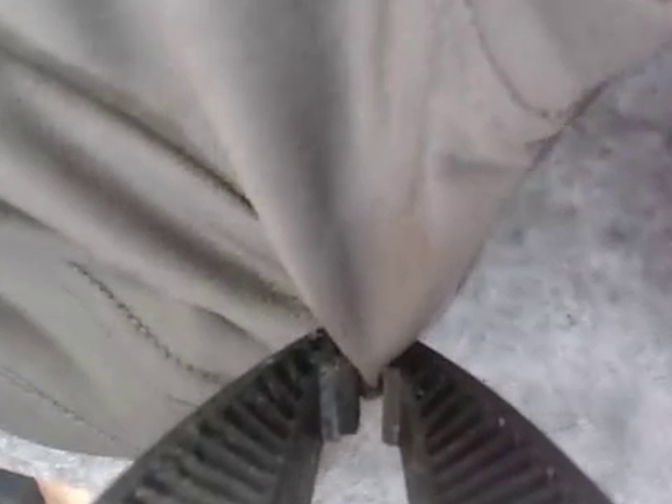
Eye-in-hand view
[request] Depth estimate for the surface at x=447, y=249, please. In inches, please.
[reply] 5.1in
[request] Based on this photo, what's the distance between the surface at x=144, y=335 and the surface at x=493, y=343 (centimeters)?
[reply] 6.9cm
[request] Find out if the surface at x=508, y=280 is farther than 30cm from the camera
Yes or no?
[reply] no
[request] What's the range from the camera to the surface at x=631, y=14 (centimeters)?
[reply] 10.9cm
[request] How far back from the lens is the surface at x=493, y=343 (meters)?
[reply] 0.152m
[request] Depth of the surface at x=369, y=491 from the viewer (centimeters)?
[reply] 17.3cm
